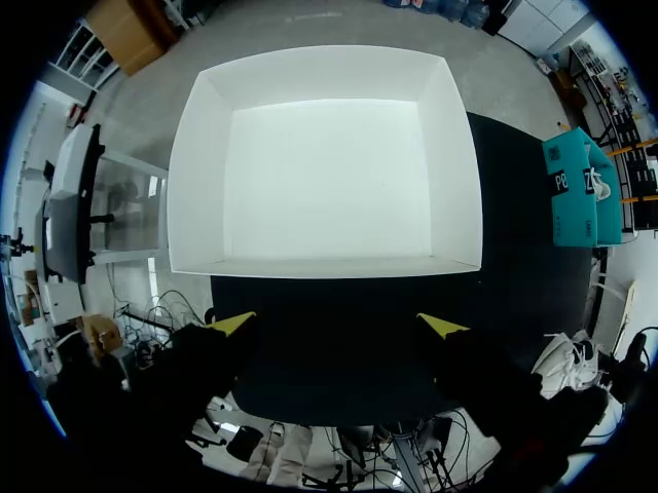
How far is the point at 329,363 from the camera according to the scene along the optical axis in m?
0.354

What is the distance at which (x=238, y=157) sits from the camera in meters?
0.345

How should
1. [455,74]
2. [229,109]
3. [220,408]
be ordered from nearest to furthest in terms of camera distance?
1. [229,109]
2. [455,74]
3. [220,408]

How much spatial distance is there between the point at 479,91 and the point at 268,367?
185.0 centimetres

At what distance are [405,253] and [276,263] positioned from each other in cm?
20.8

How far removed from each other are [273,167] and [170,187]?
0.181m

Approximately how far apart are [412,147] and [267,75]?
11.00 inches

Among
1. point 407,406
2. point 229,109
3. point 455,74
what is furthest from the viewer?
point 455,74

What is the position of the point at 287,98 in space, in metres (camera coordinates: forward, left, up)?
(0.332, 0.091, 0.263)

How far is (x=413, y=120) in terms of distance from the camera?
1.125ft

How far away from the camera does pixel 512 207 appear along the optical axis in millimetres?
350

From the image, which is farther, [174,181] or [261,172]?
[261,172]

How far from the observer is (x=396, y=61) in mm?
238

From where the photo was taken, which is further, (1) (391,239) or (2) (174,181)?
(1) (391,239)

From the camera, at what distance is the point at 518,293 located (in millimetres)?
351

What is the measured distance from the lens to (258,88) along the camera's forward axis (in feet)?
0.964

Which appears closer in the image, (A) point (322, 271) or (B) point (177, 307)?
(A) point (322, 271)

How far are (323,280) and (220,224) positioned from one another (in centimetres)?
20.4

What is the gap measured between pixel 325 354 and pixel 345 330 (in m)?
0.064

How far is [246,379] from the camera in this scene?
0.356 metres

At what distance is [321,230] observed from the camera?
0.347 metres

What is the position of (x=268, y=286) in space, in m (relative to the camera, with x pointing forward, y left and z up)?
(0.352, 0.115, -0.080)

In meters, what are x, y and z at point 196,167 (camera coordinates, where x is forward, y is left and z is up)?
(0.261, 0.208, 0.107)
